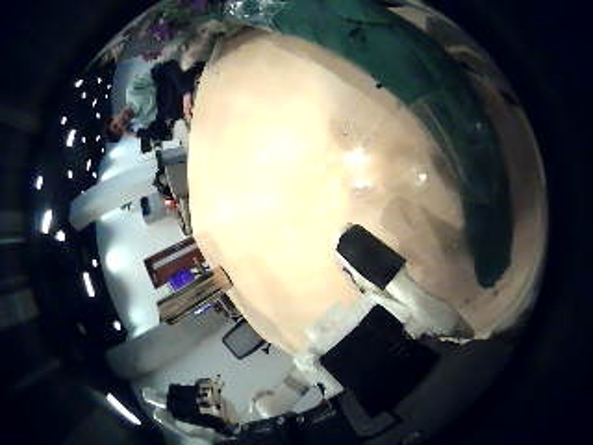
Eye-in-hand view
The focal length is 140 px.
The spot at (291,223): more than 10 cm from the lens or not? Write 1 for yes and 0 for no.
1
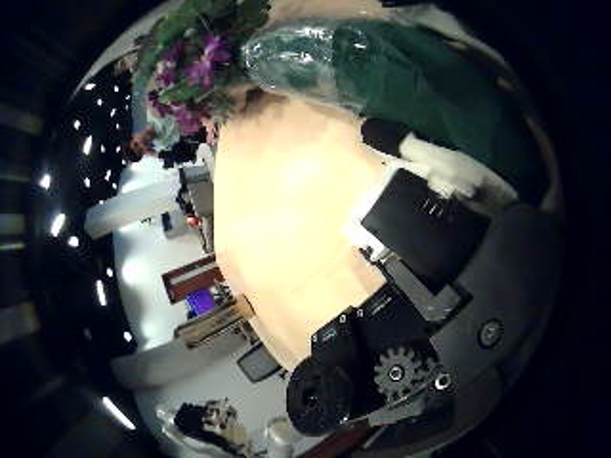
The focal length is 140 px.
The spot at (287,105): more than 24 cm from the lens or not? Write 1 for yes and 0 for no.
0
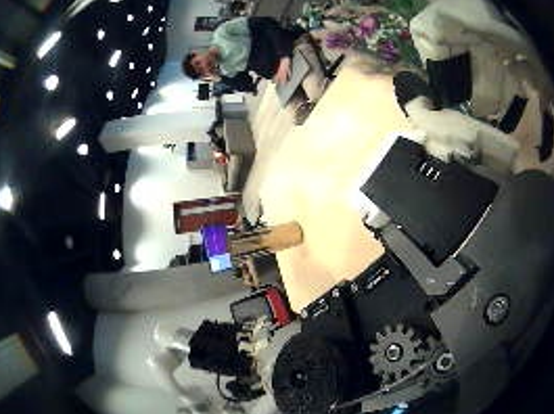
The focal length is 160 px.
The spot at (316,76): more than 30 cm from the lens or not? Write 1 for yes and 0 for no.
1
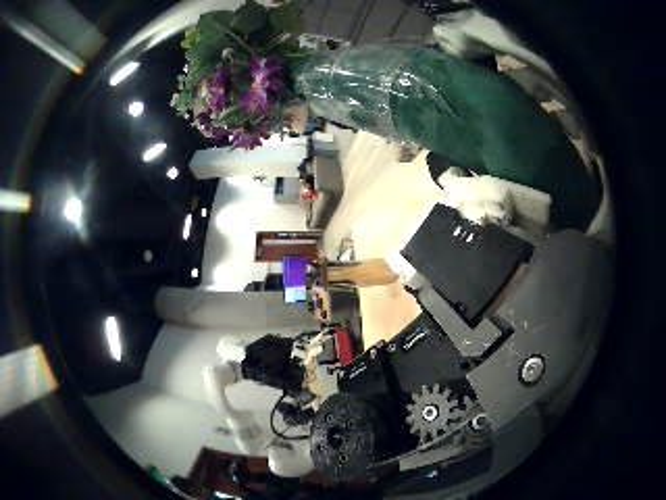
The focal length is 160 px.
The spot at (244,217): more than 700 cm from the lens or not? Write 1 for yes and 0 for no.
0
